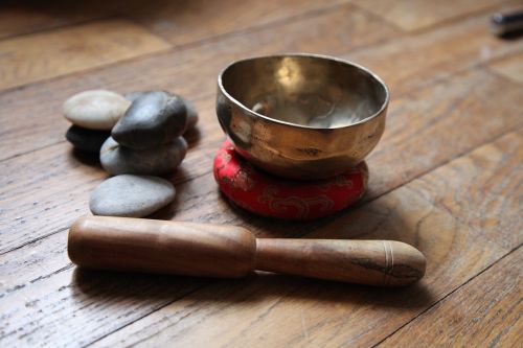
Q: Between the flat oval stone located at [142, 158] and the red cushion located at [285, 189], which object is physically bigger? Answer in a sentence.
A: That's the red cushion.
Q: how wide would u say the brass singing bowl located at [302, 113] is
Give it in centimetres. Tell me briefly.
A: Something like 11.5 cm.
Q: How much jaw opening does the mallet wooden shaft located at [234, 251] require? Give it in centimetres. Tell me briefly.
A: 2.9 cm
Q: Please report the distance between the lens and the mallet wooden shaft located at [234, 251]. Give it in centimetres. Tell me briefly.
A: Approximately 50.5 cm.
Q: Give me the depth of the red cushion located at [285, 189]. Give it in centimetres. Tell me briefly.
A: 56.0 cm from the camera.
